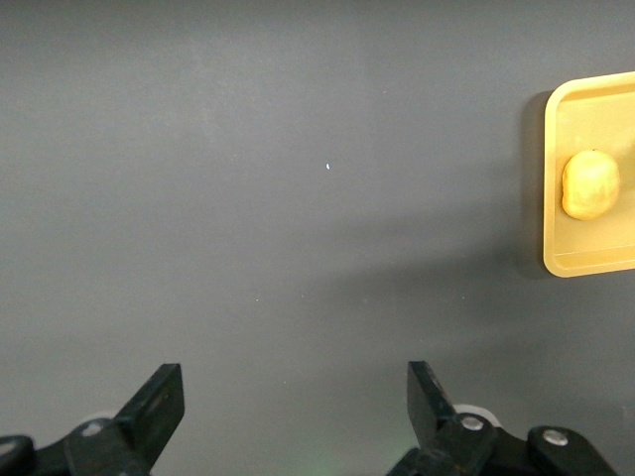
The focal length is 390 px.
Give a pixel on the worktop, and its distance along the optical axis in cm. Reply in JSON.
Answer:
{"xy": [299, 178], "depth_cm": 52.8}

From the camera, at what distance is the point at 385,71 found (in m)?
0.496

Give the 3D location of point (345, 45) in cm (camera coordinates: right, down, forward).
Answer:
(3.2, -25.1, 48.7)

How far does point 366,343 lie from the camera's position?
59.0 cm

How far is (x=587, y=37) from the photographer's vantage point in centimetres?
49.0

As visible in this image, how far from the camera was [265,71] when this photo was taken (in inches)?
19.42

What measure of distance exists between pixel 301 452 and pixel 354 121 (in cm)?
53.3

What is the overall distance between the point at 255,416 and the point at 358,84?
1.719 feet

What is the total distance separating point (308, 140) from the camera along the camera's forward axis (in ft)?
1.690

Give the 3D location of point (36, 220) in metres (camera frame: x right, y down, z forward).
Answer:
(-0.399, -0.030, 0.535)

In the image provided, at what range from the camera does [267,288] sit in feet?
1.856

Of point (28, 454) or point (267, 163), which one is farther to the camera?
point (267, 163)

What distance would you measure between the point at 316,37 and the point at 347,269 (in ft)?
1.024

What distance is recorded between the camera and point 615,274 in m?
0.570

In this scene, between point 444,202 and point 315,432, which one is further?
point 315,432

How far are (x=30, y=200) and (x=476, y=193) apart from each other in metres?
0.621

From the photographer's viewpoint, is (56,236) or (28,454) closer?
(28,454)

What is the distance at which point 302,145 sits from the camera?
20.34 inches
